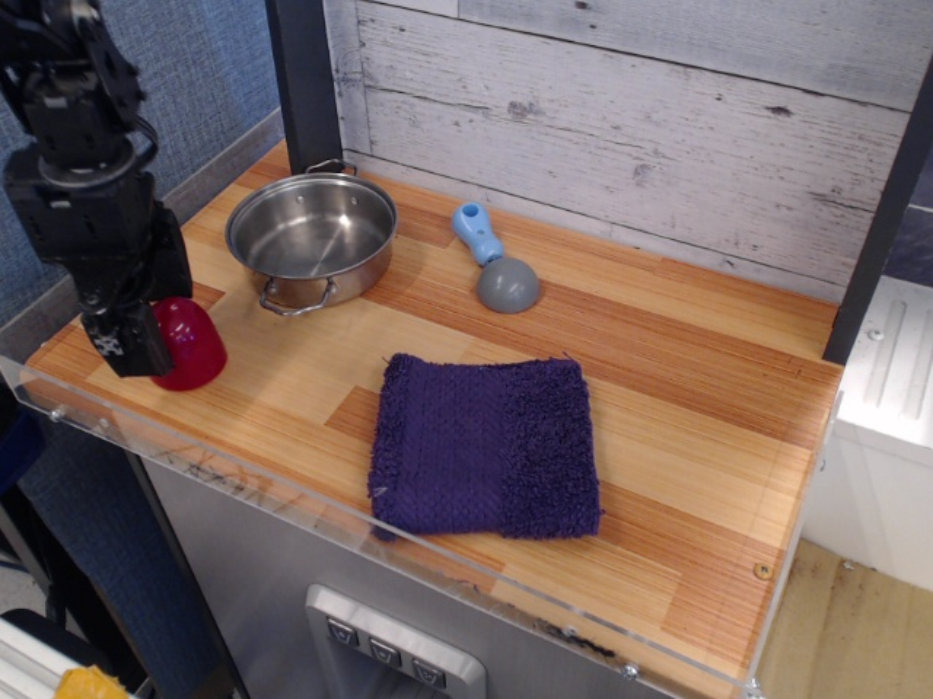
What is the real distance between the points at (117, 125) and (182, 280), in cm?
11.6
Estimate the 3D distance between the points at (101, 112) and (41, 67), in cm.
3.5
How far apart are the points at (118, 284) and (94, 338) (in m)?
0.034
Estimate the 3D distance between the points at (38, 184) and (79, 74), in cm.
5.0
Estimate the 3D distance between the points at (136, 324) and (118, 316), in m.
0.008
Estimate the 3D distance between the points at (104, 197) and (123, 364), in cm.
9.3
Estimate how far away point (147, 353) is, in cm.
42.3
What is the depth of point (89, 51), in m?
0.339
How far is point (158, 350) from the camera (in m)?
0.427
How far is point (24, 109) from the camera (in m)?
0.356
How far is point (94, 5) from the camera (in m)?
0.343
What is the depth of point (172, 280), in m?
0.478
